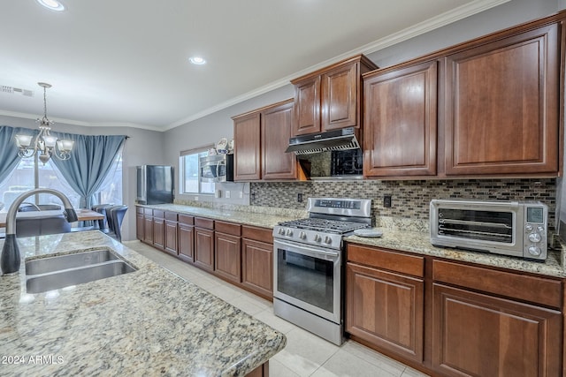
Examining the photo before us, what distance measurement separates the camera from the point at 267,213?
3.56m

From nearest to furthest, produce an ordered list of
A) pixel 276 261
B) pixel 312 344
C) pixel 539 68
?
pixel 539 68, pixel 312 344, pixel 276 261

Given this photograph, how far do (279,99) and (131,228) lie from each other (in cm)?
434

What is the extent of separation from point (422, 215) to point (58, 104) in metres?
5.51

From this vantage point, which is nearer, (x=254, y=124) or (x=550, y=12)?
(x=550, y=12)

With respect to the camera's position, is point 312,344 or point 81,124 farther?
point 81,124

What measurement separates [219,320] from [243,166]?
281 centimetres

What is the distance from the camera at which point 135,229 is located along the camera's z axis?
18.5ft

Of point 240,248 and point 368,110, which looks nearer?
point 368,110

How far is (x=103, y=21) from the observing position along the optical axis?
7.07 feet

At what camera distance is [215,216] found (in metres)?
3.40

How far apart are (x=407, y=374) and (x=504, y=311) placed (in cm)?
79

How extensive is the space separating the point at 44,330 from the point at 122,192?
18.2 ft

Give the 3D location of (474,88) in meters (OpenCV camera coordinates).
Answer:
(1.28, -0.67, 1.75)

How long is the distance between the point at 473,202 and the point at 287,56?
7.20 feet

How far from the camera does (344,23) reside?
7.29 feet

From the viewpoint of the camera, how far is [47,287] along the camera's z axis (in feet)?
4.19

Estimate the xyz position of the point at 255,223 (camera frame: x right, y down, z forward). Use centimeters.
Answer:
(-30, 38, 282)

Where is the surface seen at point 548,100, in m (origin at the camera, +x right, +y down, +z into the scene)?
(1.53, -0.51, 1.51)

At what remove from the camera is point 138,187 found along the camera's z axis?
18.2 ft

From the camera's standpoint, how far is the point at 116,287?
103 cm

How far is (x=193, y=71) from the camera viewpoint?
10.2 ft

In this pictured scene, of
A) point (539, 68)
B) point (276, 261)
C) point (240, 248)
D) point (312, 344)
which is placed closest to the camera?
point (539, 68)
